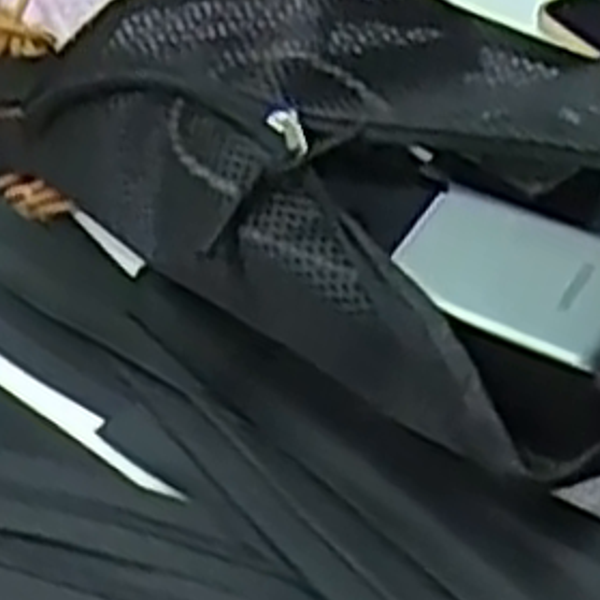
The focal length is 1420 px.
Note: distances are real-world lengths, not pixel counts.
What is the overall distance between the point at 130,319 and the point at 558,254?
14.8 centimetres

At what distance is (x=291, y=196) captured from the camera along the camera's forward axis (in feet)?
1.462

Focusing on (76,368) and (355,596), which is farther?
(76,368)

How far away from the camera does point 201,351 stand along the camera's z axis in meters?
0.472

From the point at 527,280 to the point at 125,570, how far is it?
148 mm

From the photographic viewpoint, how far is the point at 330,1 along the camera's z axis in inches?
20.86

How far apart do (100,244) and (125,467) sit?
0.364 ft

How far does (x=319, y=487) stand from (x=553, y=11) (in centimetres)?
28.5

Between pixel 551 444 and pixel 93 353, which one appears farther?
pixel 93 353

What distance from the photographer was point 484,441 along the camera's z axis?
402mm

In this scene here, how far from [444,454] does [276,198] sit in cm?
9.6

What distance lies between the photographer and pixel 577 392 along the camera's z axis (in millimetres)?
411

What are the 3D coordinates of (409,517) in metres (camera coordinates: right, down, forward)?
(0.032, 0.063, 0.410)

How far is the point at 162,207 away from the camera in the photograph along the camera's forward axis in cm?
49.6

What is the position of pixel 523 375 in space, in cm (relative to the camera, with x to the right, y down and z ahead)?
(6.6, 2.2, 41.6)

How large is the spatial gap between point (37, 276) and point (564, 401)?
0.195 m

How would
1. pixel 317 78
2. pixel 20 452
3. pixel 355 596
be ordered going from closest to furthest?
pixel 355 596 < pixel 20 452 < pixel 317 78

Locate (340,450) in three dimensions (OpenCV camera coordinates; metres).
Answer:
(0.013, 0.047, 0.436)

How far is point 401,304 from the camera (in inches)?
16.29

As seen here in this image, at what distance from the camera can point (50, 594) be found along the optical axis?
39.8 cm

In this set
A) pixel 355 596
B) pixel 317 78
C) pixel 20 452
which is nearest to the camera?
pixel 355 596

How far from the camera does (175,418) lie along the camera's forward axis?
1.480 feet

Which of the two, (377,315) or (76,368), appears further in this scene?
(76,368)
